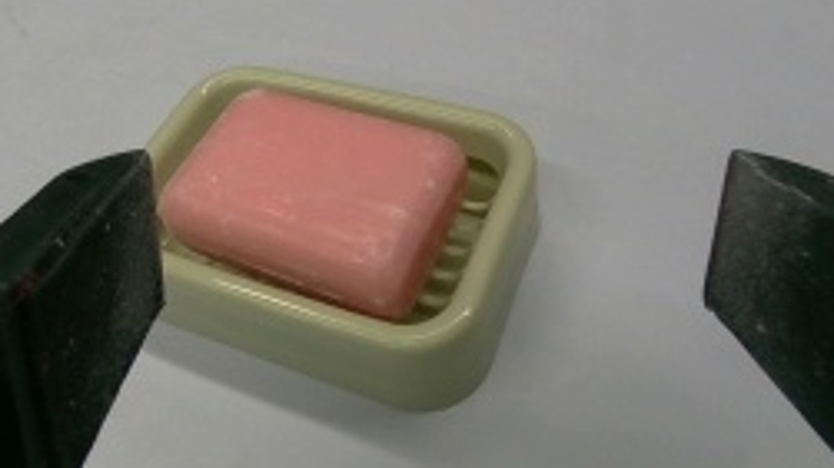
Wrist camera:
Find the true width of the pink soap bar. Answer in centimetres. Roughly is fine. 5 centimetres
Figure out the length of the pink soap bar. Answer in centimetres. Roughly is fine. 8 centimetres
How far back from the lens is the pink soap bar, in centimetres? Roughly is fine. 20 centimetres
